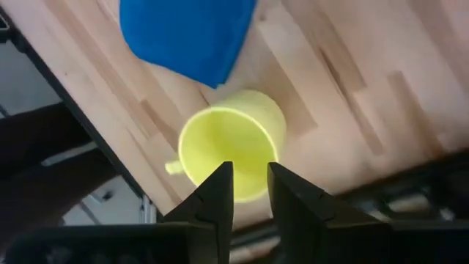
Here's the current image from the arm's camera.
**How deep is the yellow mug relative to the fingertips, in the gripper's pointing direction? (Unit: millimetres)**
155 millimeters

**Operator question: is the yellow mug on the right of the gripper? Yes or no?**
No

